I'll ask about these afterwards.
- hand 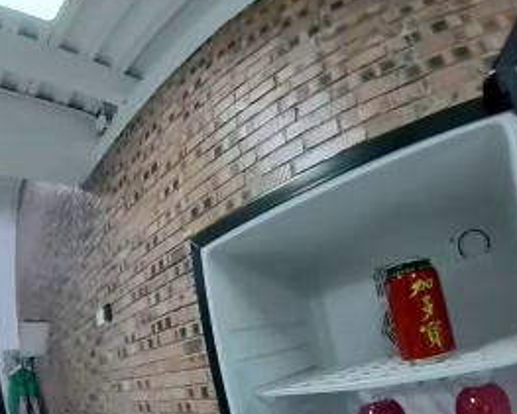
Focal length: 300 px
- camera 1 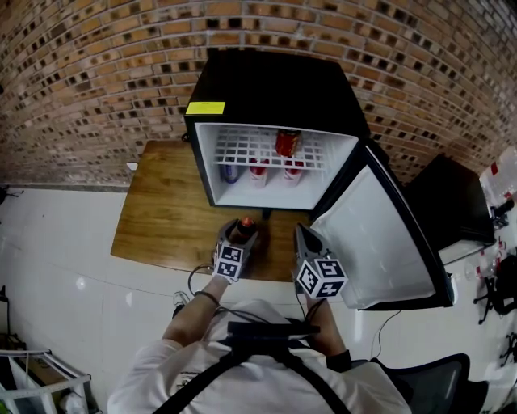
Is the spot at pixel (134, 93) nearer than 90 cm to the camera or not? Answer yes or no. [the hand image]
no
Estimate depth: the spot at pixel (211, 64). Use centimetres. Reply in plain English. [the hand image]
Measured from the camera, the spot at pixel (211, 64) is 132.8 cm away.
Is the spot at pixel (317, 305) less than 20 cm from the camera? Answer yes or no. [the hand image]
no
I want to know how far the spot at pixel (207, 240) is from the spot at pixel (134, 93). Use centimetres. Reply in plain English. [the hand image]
The actual distance between the spot at pixel (207, 240) and the spot at pixel (134, 93) is close to 161.9 cm.
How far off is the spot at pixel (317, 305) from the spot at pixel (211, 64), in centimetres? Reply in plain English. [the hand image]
Straight-line distance, the spot at pixel (211, 64) to the spot at pixel (317, 305): 117.5 cm.
